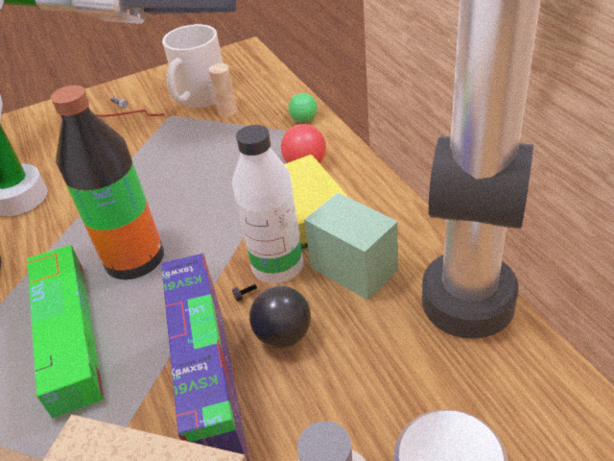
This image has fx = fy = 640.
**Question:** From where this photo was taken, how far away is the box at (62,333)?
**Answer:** 0.605 metres.

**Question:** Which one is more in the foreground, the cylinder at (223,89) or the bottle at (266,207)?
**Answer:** The bottle.

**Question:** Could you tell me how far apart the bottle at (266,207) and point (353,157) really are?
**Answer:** 0.249 metres.

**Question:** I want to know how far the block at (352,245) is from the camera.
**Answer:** 0.605 metres.

